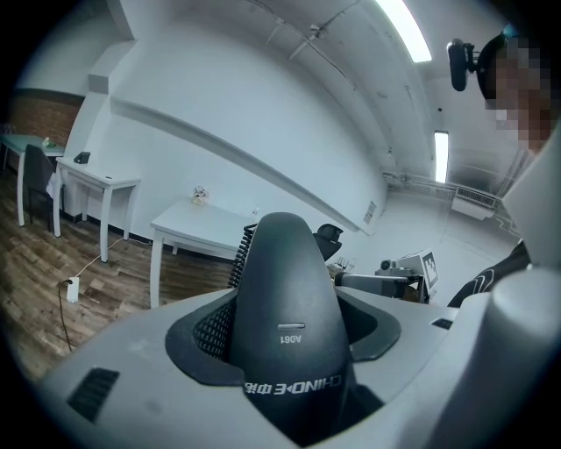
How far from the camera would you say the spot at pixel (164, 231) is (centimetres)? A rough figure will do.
53 centimetres
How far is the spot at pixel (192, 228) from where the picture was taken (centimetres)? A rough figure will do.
68 centimetres
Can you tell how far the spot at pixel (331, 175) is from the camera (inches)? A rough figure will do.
78 inches
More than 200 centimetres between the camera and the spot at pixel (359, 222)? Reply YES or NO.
YES
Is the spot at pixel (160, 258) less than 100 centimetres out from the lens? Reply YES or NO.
YES
